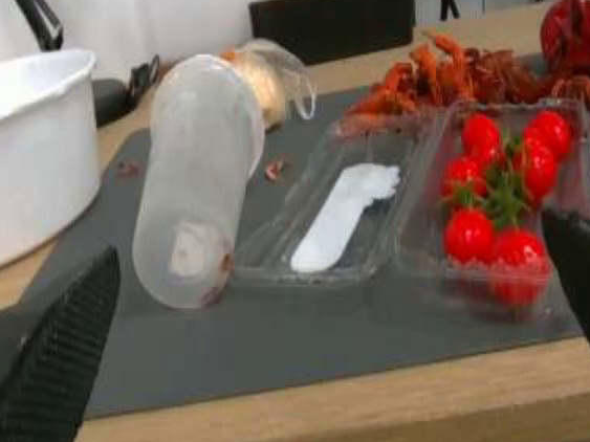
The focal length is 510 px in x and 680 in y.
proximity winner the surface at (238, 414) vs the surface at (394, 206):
The surface at (238, 414)
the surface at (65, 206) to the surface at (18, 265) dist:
0.050m
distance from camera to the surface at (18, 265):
0.395m
